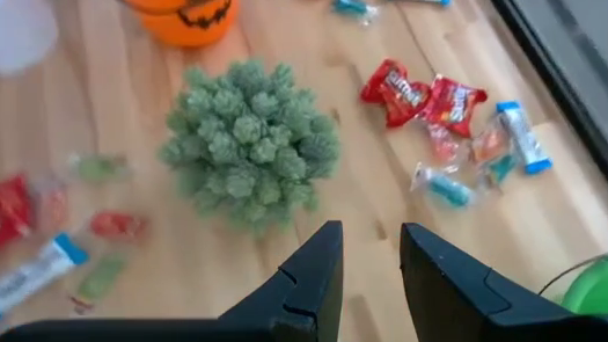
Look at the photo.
**Which way, left or right, should the red packet near (456, 97) be pushed, as seen from the camera, to bring it to the middle of the picture?**
Left

**Turn this photo upside down. Is the gripper then to the left or right of the candy near (536, 162)?**
Right

